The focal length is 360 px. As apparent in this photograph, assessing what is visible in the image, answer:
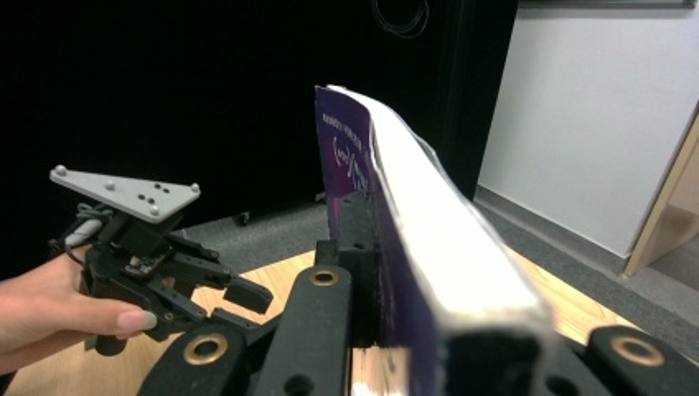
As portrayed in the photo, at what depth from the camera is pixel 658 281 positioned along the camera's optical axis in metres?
1.330

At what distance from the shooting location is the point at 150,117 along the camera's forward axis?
44.61 inches

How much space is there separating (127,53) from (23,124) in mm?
341

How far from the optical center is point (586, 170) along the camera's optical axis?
138.1cm

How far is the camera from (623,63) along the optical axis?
119.0 cm

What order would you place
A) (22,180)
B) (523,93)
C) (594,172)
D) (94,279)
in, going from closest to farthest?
1. (94,279)
2. (22,180)
3. (594,172)
4. (523,93)

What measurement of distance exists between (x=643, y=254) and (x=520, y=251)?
411 mm

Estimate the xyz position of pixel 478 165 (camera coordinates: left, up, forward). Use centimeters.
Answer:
(-55.7, 13.6, 152.6)

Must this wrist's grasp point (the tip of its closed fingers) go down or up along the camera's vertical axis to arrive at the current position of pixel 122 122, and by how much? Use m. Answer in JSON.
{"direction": "up", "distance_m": 0.238}

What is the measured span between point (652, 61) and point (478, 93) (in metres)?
0.533

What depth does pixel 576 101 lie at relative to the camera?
1.347m

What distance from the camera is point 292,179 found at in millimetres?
1546

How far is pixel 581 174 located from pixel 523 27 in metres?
0.638

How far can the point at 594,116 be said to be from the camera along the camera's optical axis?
1.309 m

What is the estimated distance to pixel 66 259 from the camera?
0.251 m

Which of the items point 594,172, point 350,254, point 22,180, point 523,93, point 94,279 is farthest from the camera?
point 523,93

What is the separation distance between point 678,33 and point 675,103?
20.1 centimetres

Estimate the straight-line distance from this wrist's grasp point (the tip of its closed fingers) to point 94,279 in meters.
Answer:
0.236

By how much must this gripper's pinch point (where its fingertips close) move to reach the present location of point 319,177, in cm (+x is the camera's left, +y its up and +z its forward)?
(14.1, 9.8, 150.6)

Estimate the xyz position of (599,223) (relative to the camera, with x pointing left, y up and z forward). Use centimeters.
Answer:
(-98.2, -10.1, 139.0)

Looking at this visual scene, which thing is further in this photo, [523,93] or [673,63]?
[523,93]

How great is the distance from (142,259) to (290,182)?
4.220 ft

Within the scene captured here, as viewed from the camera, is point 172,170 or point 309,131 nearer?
point 172,170

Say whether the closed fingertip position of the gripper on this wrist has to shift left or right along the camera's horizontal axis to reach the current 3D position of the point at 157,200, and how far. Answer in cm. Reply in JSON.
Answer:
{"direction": "left", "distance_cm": 15.0}

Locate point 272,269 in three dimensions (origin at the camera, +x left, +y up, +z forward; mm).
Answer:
(103, -98, 490)

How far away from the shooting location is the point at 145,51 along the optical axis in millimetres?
1039
